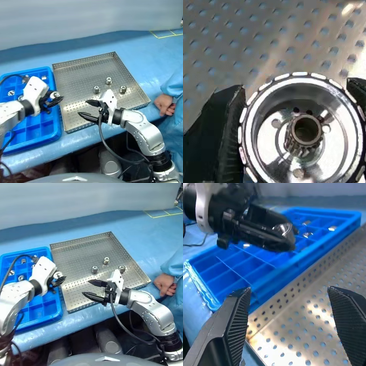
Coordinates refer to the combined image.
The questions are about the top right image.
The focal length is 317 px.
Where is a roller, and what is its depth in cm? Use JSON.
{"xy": [303, 137], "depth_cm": 9.3}
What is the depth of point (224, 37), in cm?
26.7
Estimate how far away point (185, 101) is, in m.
0.237
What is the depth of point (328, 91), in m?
0.096
